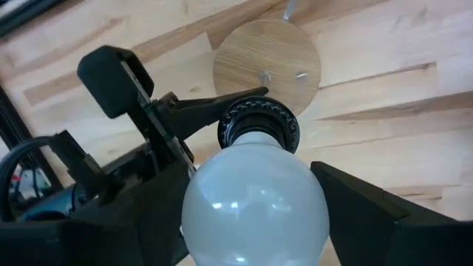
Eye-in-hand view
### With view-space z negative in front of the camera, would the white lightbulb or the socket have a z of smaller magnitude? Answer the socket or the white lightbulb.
the white lightbulb

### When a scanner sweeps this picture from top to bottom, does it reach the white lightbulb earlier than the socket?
no

